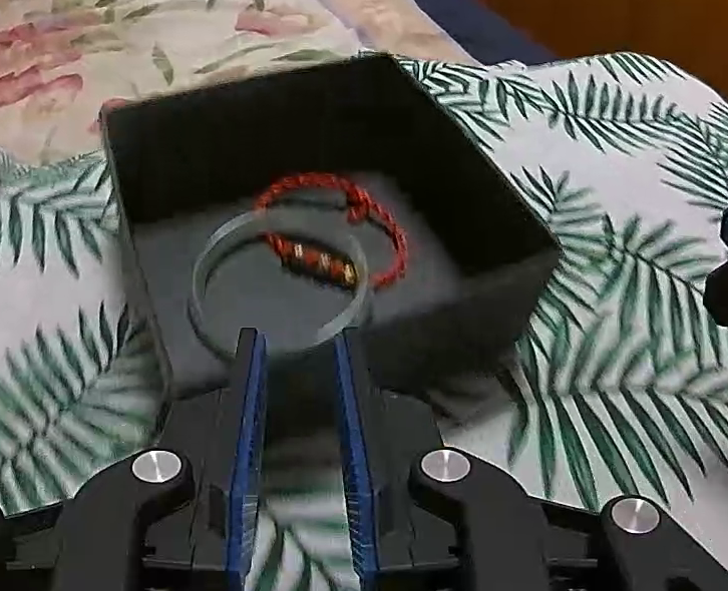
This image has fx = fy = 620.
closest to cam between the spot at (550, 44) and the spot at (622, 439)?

The spot at (622, 439)

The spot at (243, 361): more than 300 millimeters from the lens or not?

Nope

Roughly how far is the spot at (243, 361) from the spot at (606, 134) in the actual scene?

About 294 millimeters

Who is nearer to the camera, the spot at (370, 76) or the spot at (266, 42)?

The spot at (370, 76)

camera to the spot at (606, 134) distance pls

About 333 millimeters

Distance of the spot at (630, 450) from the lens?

About 213 millimeters

